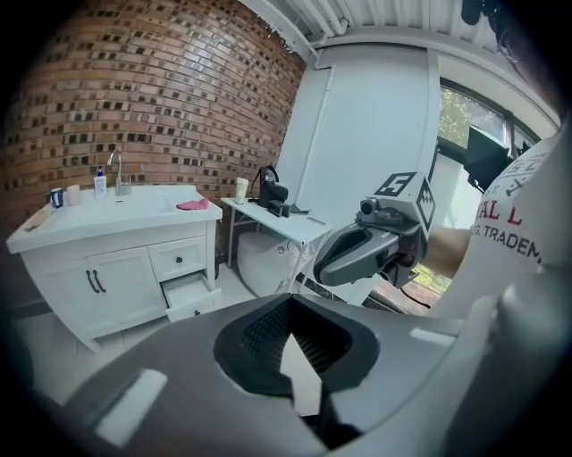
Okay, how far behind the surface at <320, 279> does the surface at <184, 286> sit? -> 54.5 centimetres
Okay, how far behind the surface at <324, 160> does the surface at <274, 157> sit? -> 25.7 centimetres
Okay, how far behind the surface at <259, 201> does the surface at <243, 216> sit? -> 17.7 centimetres
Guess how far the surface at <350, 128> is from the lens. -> 102.8 centimetres
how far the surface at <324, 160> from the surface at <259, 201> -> 74.3 centimetres
